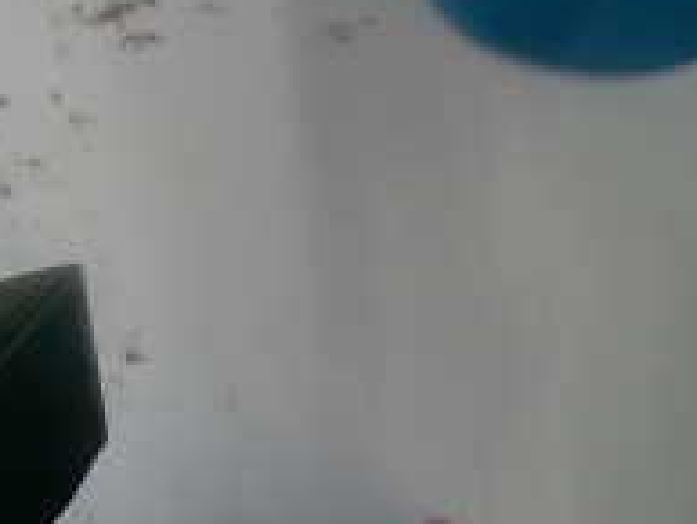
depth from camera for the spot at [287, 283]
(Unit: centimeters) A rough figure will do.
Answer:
28 centimeters
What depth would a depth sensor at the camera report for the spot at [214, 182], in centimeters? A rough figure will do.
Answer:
28 centimeters
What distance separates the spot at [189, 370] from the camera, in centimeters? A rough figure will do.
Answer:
30 centimeters
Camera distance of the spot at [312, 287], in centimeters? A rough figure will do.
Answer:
28 centimeters
